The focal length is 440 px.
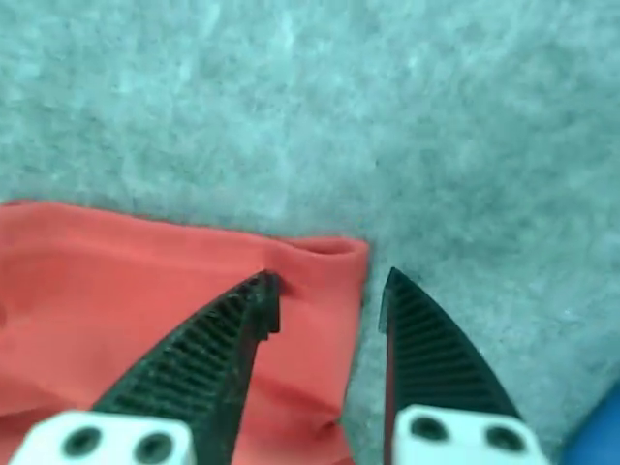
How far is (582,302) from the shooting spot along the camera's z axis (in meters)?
0.128

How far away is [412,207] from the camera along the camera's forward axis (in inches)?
4.48

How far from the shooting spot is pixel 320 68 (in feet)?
0.315

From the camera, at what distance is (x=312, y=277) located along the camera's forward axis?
0.123 meters

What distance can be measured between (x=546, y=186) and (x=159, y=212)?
0.099 meters

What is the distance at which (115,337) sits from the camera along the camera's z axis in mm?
136

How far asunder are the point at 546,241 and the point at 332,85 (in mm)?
70

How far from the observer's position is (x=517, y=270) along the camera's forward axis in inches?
4.83

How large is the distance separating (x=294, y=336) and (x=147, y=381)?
55mm

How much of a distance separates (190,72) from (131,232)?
4.7 centimetres

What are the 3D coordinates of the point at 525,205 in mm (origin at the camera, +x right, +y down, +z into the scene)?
(56, -6, 112)

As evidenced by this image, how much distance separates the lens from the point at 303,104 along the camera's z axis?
0.329ft

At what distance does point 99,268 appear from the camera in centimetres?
12.5

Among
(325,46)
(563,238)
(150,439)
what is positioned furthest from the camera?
(563,238)

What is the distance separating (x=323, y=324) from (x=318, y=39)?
7.9 cm

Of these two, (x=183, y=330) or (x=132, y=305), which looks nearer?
(x=183, y=330)

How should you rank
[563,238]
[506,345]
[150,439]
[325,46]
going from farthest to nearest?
[506,345] → [563,238] → [325,46] → [150,439]

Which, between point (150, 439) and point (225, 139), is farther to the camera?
point (225, 139)

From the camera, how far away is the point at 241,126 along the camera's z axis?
0.104 meters

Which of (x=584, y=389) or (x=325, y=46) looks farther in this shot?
(x=584, y=389)

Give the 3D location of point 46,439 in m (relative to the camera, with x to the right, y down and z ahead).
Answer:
(-0.042, 0.034, 0.072)

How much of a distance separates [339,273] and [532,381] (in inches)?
3.19

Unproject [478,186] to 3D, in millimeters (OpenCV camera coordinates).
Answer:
(43, -10, 109)
